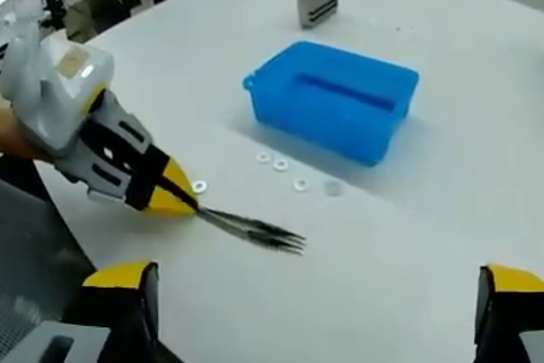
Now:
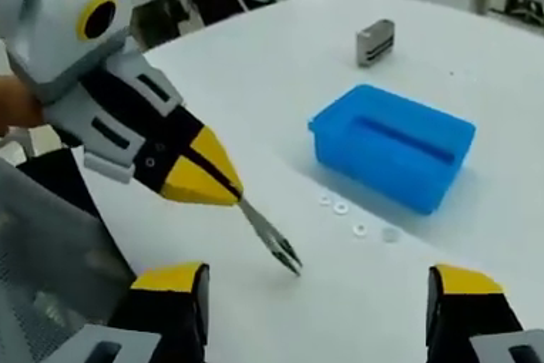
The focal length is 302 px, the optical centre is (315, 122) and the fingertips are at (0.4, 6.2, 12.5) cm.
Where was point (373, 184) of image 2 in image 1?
[315, 138]
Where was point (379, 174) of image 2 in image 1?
[317, 126]
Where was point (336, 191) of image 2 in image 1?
[276, 148]
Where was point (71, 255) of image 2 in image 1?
[25, 240]
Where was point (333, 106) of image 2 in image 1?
[271, 63]
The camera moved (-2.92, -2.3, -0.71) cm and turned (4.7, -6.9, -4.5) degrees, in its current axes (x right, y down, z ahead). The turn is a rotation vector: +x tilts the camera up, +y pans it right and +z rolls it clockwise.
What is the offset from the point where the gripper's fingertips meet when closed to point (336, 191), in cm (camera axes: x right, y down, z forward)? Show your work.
In image 1: (276, 148)
Lens distortion: small
Corrected for the turn = (276, 148) rotated by (-4.7, 6.9, 4.5) degrees = (309, 171)
Disparity in x = 309 − 336 = -27 px
Pixels from centre = 309 − 315 = -6 px
Depth = (focal length × move right − pixels from centre × move ahead) / disparity = (302 × (-2.92) − (-6) × (-0.71)) / (-27) = (-881.84 − 4.26) / (-27) = -886.1 / (-27) = 32.8 cm
Right of the camera ≈ 2.4 cm
Down from the camera ≈ 7.7 cm
From the fingertips = (right, down, depth) − fingertips = (2.4, 7.7, 32.8) − (0.4, 6.2, 12.5) = (2.0, 1.5, 20.3) cm
If I closed now, would that point be between the fingertips? no
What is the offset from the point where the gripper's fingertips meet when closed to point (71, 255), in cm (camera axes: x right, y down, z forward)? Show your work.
In image 1: (25, 240)
Lens distortion: too large to triangulate
Depth by eye ≈ 20.3 cm
Right of the camera ≈ -24.0 cm
Down from the camera ≈ 13.1 cm
From the fingertips = (right, down, depth) − fingertips = (-24.0, 13.1, 20.3) − (0.4, 6.2, 12.5) = (-24.4, 6.9, 7.8) cm
If I closed now, would that point be between the fingertips? no
